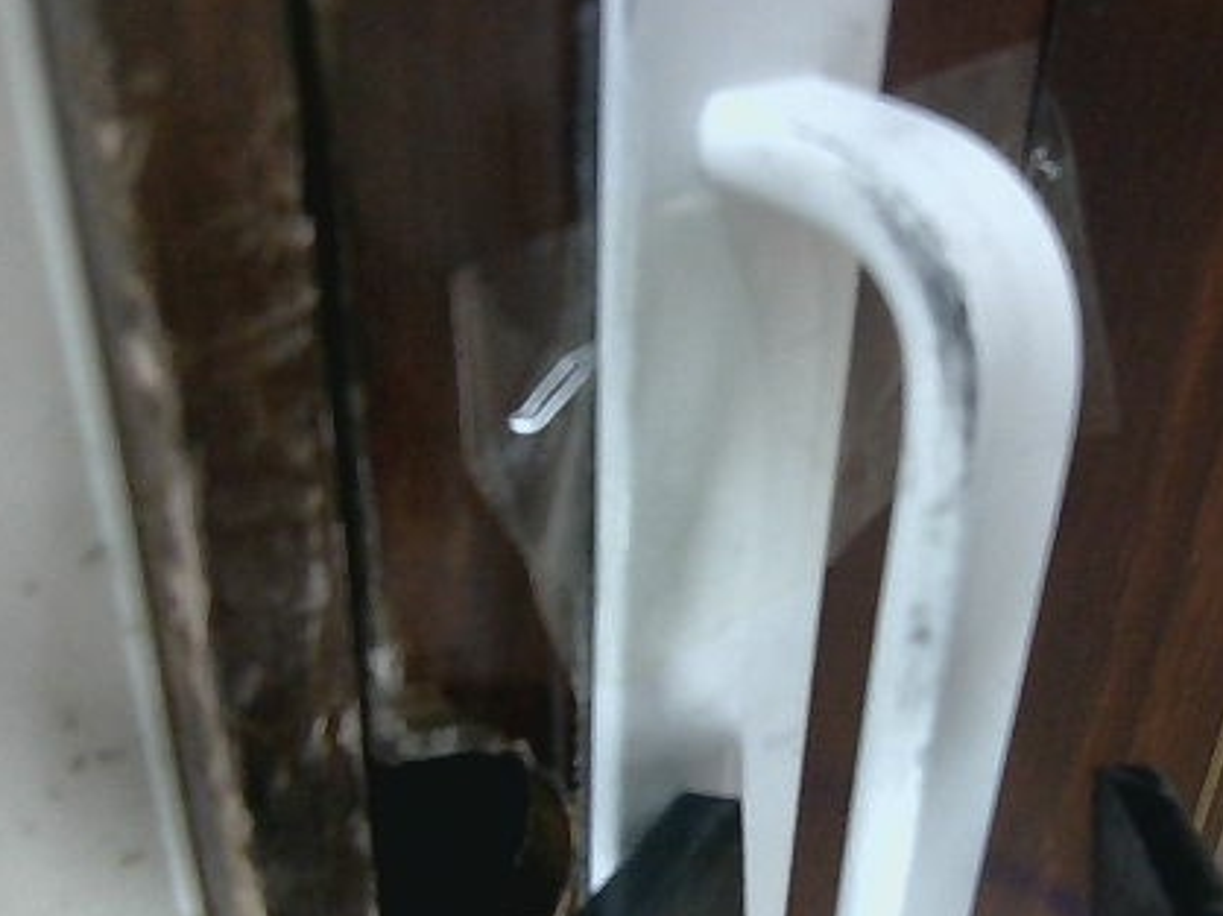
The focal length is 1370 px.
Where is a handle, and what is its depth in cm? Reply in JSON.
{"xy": [759, 168], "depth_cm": 10.5}
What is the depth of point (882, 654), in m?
0.111
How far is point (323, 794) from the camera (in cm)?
11.5
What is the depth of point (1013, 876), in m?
0.233
